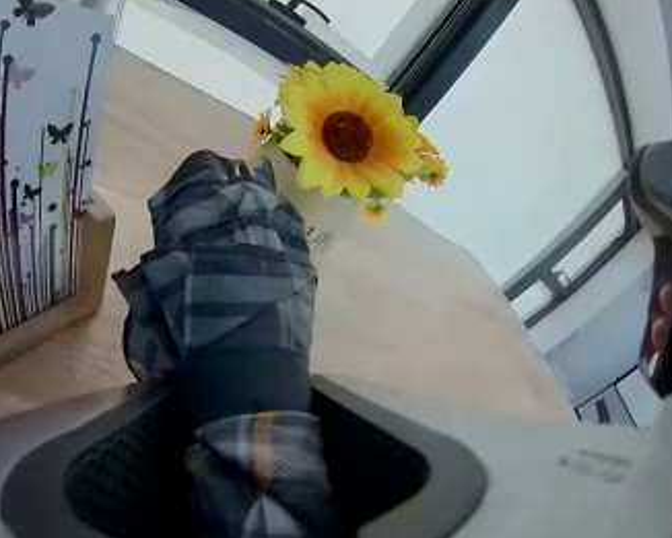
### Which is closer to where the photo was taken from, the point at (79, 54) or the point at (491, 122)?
the point at (79, 54)

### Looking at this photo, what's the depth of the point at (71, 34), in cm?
around 4.9 centimeters

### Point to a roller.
not found

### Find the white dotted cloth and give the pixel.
not in the image

